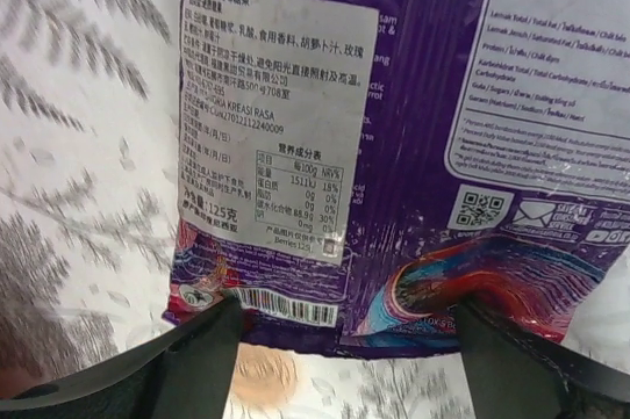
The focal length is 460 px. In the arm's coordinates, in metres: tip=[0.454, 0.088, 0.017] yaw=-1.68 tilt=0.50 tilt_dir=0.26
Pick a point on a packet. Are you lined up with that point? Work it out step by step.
Packet: at (414, 139)
Where the gripper would land: (348, 309)
Offset right in the picture: about 0.020 m
Offset up in the picture: about 0.058 m
Picture right, in the arm's axes = (cos(yaw), sin(yaw)) = (cos(-1.68), sin(-1.68)) = (-0.109, -0.994)
Picture up, in the arm's axes = (-sin(yaw), cos(yaw)) = (0.994, -0.109)
Move = offset right * picture right + offset up * picture up = 0.020 * (-0.109, -0.994) + 0.058 * (0.994, -0.109) = (0.055, -0.026) m
New position = tip + move = (0.454, 0.088) + (0.055, -0.026) = (0.509, 0.062) m
Length of the move = sqrt(0.055^2 + (-0.026)^2) = 0.061 m
Lined up (within 0.02 m)? 0.061 >= 0.02, so no
